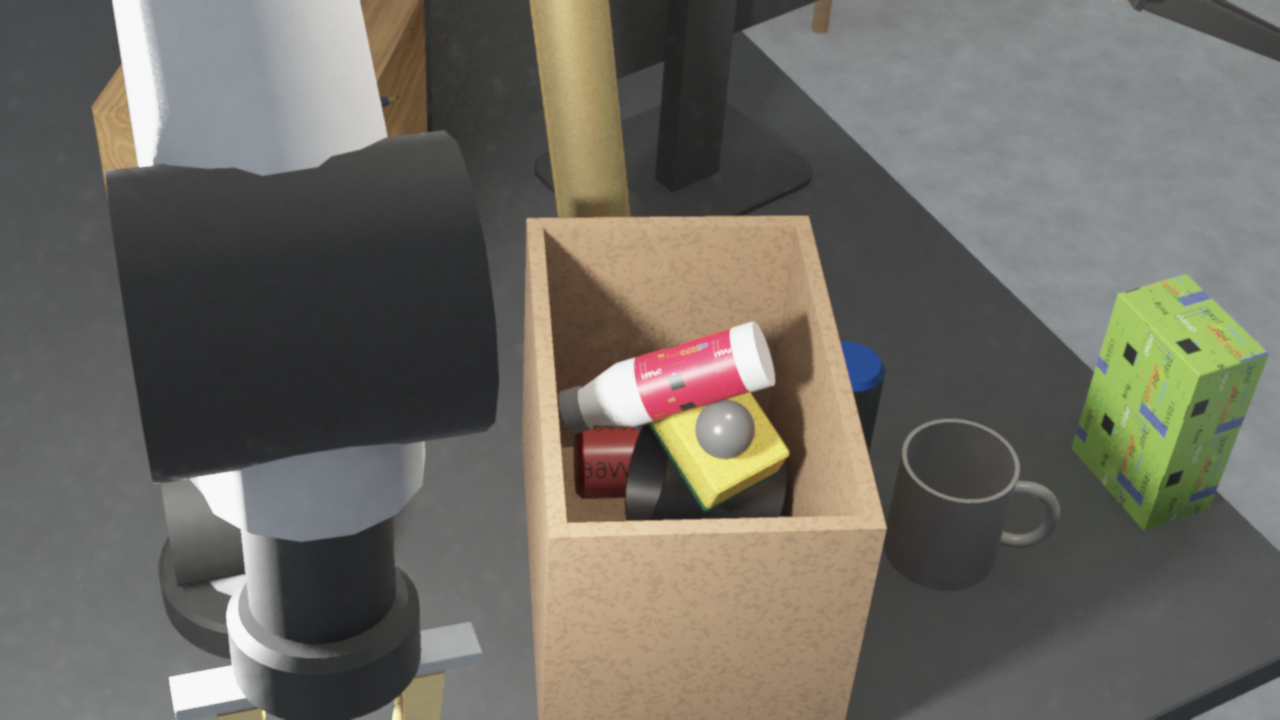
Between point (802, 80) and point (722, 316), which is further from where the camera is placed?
point (802, 80)

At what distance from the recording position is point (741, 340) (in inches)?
47.14

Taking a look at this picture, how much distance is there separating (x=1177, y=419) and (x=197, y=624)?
706 millimetres

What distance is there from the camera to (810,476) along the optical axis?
126.9cm

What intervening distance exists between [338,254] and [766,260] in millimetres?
771

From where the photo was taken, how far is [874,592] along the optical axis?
135.0cm

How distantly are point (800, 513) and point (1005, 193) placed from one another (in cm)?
160.6

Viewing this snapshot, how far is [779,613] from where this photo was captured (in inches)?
44.95

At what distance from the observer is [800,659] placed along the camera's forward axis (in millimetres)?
1175

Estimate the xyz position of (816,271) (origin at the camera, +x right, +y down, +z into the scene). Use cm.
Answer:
(12.1, -6.1, 127.1)

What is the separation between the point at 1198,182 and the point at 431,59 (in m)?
1.757

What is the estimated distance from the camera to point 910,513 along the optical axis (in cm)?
132.5

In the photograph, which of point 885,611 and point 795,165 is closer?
point 885,611

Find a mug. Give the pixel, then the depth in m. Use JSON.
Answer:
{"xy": [951, 527], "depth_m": 1.310}

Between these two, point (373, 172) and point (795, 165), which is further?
point (795, 165)

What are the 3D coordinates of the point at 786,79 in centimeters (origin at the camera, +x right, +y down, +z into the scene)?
(14.6, -27.9, 184.0)

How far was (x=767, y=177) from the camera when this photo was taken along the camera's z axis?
1.701m

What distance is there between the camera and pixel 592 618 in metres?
1.129

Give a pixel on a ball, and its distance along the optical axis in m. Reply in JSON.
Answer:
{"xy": [725, 429], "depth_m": 1.212}
